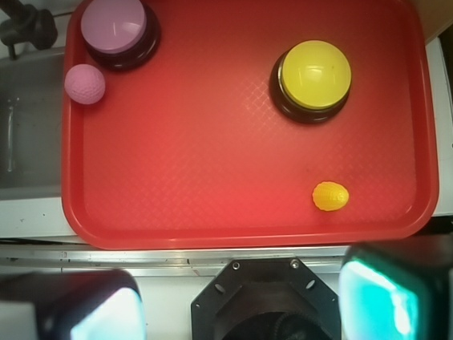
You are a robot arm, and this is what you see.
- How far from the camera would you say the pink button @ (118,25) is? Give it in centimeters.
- It's about 26.3 cm away.
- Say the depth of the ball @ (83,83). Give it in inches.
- That's 10.2 in.
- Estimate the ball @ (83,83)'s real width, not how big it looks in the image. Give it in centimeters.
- Looks like 4.1 cm.
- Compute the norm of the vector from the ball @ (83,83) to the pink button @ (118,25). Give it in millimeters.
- Approximately 72 mm.
